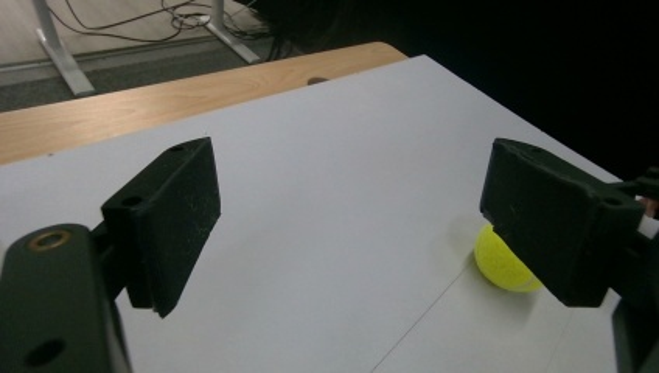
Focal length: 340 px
<question>How much farther away does the surface at (243, 134) sit than the surface at (560, 182) (centimeters)?</question>
<answer>29.1cm</answer>
<question>How much farther away does the surface at (123, 53) sit than the surface at (122, 176) (centimeters)?</question>
<answer>134.9cm</answer>
<question>How much farther away does the surface at (241, 44) sit than the surface at (277, 209) (centimeters)?</question>
<answer>164.1cm</answer>
<question>how far away is the surface at (367, 249) from the camera in this shot
Give it in centimeters.</question>
<answer>30.2cm</answer>
<question>How far apart, point to point, are the surface at (560, 182) and the surface at (277, 209) (centimeters)?</question>
<answer>25.4cm</answer>
<question>need distance the surface at (122, 176) to the surface at (123, 53)
Give it in centimeters.</question>
<answer>171.0cm</answer>
